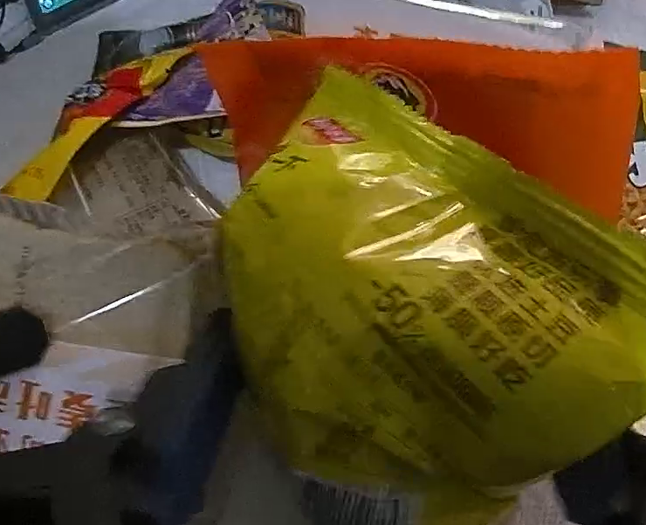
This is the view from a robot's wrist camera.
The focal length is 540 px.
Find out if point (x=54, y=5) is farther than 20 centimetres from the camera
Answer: yep
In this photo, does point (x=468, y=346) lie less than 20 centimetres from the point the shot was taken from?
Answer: yep
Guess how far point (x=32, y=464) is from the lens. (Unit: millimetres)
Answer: 72 millimetres
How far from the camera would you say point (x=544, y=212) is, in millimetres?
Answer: 81 millimetres
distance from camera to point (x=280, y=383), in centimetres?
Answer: 9.5 centimetres
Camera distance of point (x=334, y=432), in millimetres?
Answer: 90 millimetres
